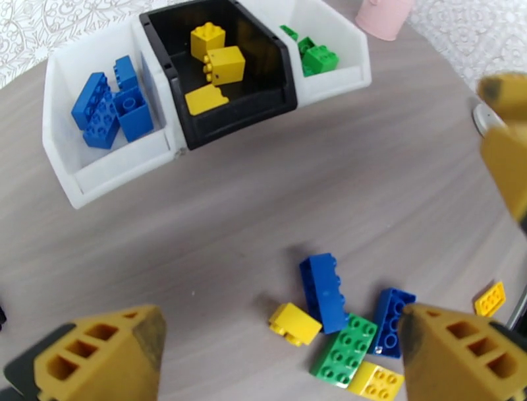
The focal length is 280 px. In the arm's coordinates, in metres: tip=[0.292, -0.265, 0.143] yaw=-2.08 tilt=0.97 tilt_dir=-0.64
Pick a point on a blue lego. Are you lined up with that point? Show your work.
Blue lego: at (321, 280)
Spot straight below the gripper: (246, 324)
Offset right in the image ~ 0.053 m
Offset up in the image ~ 0.034 m
Image right, in the arm's axes = (cos(yaw), sin(yaw)) = (cos(-2.08), sin(-2.08)) = (-0.487, -0.873)
Image up, in the arm's axes = (-sin(yaw), cos(yaw)) = (0.873, -0.487)
Move = offset right * image right + offset up * image up = 0.053 * (-0.487, -0.873) + 0.034 * (0.873, -0.487) = (0.004, -0.063) m
Target = tip + move = (0.292, -0.265) + (0.004, -0.063) = (0.296, -0.328) m
Length of the move = sqrt(0.004**2 + (-0.063)**2) = 0.063 m
Lined up (within 0.02 m)? 0.063 >= 0.02, so no
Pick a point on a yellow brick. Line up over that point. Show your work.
Yellow brick: at (290, 322)
Spot straight below the gripper: (246, 324)
Offset right in the image ~ 0.029 m
Offset up in the image ~ 0.001 m
Image right, in the arm's axes = (cos(yaw), sin(yaw)) = (cos(-2.08), sin(-2.08)) = (-0.487, -0.873)
Image up, in the arm's axes = (-sin(yaw), cos(yaw)) = (0.873, -0.487)
Move = offset right * image right + offset up * image up = 0.029 * (-0.487, -0.873) + 0.001 * (0.873, -0.487) = (-0.013, -0.026) m
Target = tip + move = (0.292, -0.265) + (-0.013, -0.026) = (0.279, -0.291) m
Length of the move = sqrt((-0.013)**2 + (-0.026)**2) = 0.029 m
Lined up before moving (within 0.02 m)? 0.029 >= 0.02, so no
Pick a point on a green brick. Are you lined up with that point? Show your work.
Green brick: at (341, 358)
Spot straight below the gripper: (246, 324)
Offset right in the image ~ 0.075 m
Offset up in the image ~ -0.032 m
Image right, in the arm's axes = (cos(yaw), sin(yaw)) = (cos(-2.08), sin(-2.08)) = (-0.487, -0.873)
Image up, in the arm's axes = (-sin(yaw), cos(yaw)) = (0.873, -0.487)
Move = offset right * image right + offset up * image up = 0.075 * (-0.487, -0.873) + (-0.032) * (0.873, -0.487) = (-0.064, -0.050) m
Target = tip + move = (0.292, -0.265) + (-0.064, -0.050) = (0.228, -0.315) m
Length of the move = sqrt((-0.064)**2 + (-0.050)**2) = 0.081 m
Lined up (within 0.02 m)? 0.081 >= 0.02, so no
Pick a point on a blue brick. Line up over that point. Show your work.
Blue brick: at (95, 86)
Spot straight below the gripper: (246, 324)
Offset right in the image ~ -0.189 m
Offset up in the image ~ 0.212 m
Image right, in the arm's axes = (cos(yaw), sin(yaw)) = (cos(-2.08), sin(-2.08)) = (-0.487, -0.873)
Image up, in the arm's axes = (-sin(yaw), cos(yaw)) = (0.873, -0.487)
Move = offset right * image right + offset up * image up = -0.189 * (-0.487, -0.873) + 0.212 * (0.873, -0.487) = (0.277, 0.062) m
Target = tip + move = (0.292, -0.265) + (0.277, 0.062) = (0.569, -0.203) m
Length of the move = sqrt(0.277**2 + 0.062**2) = 0.284 m
Lined up before moving (within 0.02 m)? 0.284 >= 0.02, so no
